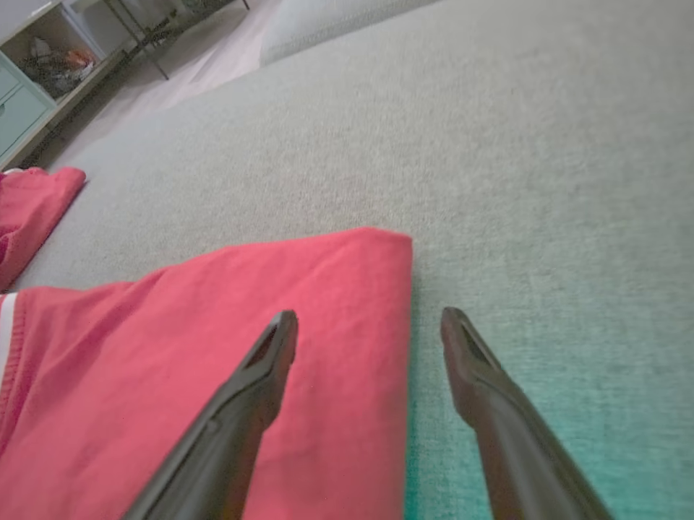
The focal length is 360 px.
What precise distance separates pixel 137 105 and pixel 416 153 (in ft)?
7.164

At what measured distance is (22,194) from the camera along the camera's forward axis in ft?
1.209

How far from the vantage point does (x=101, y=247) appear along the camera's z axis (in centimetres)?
27.2

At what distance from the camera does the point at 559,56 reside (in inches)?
7.35

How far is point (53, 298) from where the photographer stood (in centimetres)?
19.1

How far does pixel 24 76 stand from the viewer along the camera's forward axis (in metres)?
1.796

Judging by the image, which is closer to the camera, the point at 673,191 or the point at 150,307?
the point at 673,191

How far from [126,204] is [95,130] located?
2138 mm

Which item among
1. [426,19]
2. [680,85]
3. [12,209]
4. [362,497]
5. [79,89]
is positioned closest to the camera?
[362,497]

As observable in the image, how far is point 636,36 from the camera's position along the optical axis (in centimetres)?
17.4

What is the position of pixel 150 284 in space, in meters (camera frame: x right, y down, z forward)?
(-0.089, 0.011, 0.167)

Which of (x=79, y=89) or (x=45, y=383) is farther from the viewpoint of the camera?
(x=79, y=89)

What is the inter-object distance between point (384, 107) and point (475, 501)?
0.204 metres

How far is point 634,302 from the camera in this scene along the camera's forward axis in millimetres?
111

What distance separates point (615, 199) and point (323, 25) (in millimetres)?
508

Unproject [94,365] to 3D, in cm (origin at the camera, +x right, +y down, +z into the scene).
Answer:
(-10.8, 4.5, 15.6)

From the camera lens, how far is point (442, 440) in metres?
0.113

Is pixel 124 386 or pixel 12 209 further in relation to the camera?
pixel 12 209

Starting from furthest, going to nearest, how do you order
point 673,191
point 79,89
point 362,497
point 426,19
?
point 79,89 → point 426,19 → point 673,191 → point 362,497

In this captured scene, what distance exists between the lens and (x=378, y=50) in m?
0.281

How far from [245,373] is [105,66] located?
280.9cm

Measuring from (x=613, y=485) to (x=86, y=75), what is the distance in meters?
2.834

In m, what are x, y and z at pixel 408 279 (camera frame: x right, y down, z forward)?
(0.021, 0.007, 0.123)
